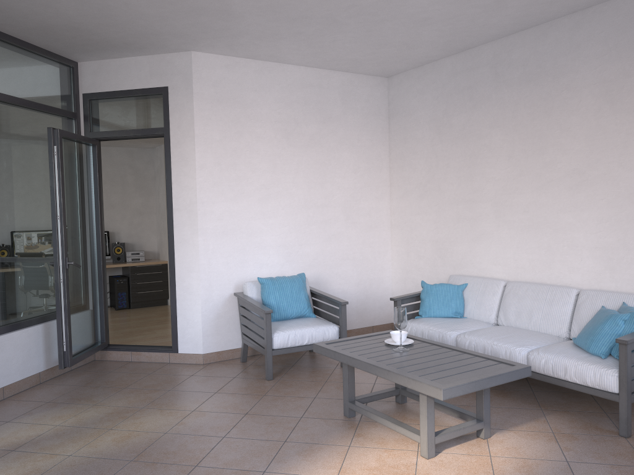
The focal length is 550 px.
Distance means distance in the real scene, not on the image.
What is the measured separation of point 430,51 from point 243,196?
89.2 inches

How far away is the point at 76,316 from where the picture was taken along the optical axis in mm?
4856

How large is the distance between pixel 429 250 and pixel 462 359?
2.49 meters

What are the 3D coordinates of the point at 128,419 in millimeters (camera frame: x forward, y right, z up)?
(3801, -1305, -1258)

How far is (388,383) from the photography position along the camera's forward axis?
14.5 feet

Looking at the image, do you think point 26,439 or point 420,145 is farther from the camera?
point 420,145

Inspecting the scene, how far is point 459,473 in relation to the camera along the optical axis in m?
2.89

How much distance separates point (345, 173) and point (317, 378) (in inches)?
91.2

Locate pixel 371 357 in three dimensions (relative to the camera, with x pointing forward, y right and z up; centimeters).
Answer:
(348, 34, -76)

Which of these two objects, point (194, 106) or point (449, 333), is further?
point (194, 106)

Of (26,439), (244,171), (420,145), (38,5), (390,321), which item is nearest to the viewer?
(26,439)

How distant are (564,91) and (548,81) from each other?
7.0 inches

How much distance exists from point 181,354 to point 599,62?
4310 millimetres

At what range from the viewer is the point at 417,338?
12.9ft

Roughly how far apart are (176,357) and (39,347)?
1169mm

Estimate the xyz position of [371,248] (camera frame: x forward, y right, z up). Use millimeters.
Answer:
(6157, 607, -121)

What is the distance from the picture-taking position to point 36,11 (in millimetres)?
3964

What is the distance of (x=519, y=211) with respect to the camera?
15.7 ft

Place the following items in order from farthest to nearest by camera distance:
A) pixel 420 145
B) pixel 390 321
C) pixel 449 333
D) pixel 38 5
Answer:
pixel 390 321 > pixel 420 145 > pixel 449 333 > pixel 38 5

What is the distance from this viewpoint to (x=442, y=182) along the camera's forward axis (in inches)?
219

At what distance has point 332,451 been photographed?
319 cm

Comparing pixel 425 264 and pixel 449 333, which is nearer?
pixel 449 333

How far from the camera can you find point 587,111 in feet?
13.9
